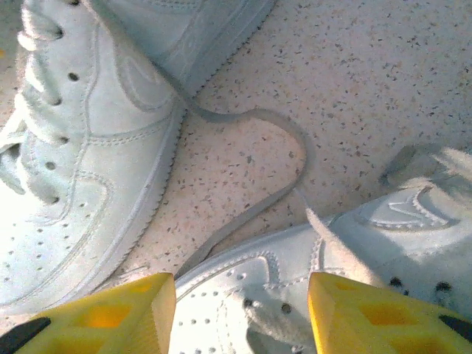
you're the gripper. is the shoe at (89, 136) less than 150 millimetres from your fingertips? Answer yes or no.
Yes.
